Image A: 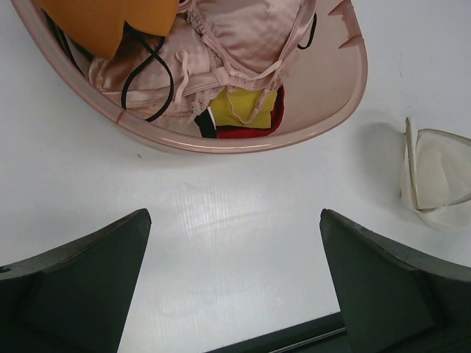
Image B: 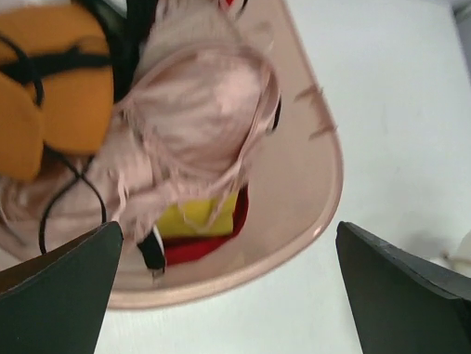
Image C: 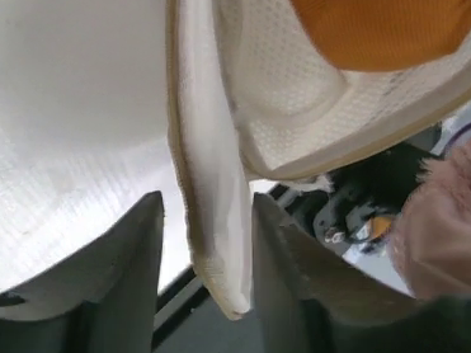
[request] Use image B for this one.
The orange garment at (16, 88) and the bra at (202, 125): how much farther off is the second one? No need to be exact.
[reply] Around 9 cm, I think.
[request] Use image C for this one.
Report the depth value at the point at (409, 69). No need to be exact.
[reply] Close to 25 cm.
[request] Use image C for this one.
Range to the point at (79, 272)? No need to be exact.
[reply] It's 9 cm away.
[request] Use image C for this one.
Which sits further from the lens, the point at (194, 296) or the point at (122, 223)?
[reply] I think the point at (194, 296).
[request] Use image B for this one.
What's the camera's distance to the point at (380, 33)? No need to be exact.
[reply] 67 cm, roughly.
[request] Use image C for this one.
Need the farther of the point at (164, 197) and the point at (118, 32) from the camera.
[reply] I'd go with the point at (164, 197).
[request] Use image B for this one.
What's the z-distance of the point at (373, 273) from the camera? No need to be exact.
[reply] Approximately 11 cm.
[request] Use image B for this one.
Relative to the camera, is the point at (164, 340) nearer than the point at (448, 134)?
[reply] Yes.
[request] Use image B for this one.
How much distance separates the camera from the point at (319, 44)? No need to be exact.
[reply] Its depth is about 60 cm.
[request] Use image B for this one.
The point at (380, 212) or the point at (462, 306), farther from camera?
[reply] The point at (380, 212).
